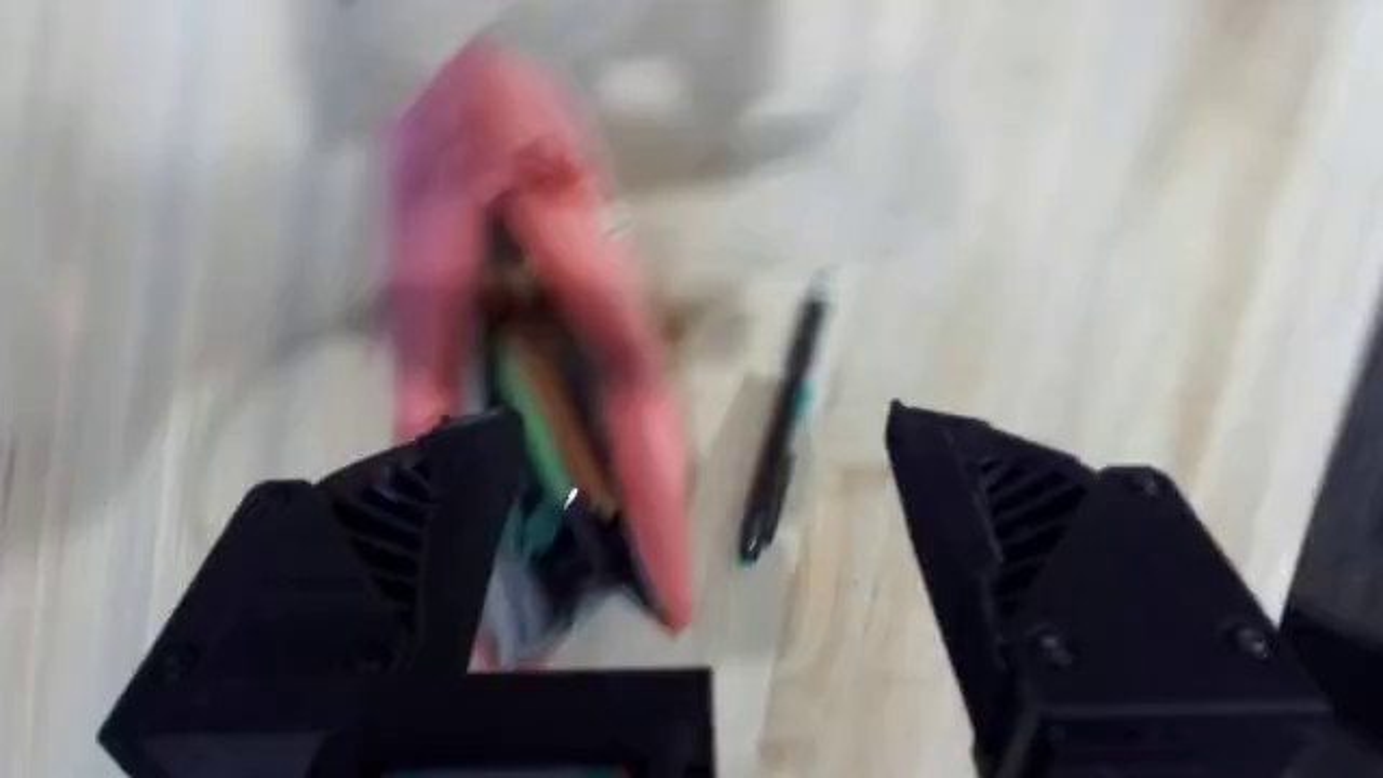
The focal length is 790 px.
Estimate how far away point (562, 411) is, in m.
0.319
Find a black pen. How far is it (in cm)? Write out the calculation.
Location: (774, 454)
Opposite edges: (750, 562), (820, 283)
Size in the image = √((820 - 750)² + (562 - 283)²) = 288 px
True size ≈ 13.8 cm
Depth = focal length × true size / size in the image = 790 × 13.8 / 288 = 37.9 cm
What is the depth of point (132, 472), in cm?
32.4
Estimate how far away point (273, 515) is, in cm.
16.4
